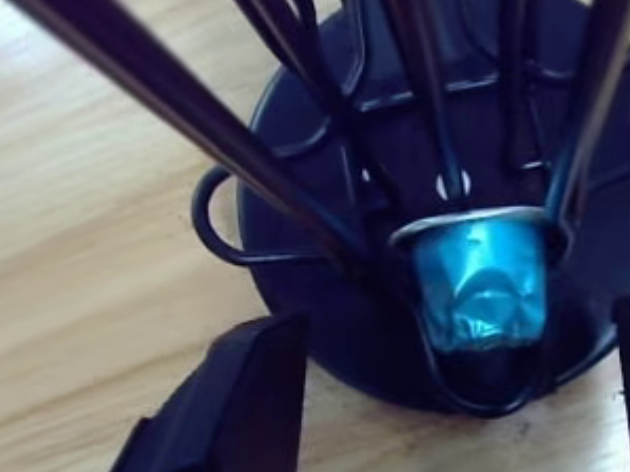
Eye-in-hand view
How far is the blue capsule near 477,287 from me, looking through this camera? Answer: around 11.7 cm
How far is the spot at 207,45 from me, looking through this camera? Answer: around 19.4 cm
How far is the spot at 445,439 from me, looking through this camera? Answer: around 15.0 cm
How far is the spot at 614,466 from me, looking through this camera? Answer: around 13.6 cm
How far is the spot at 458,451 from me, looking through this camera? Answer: around 14.8 cm
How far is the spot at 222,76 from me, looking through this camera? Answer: around 19.1 cm
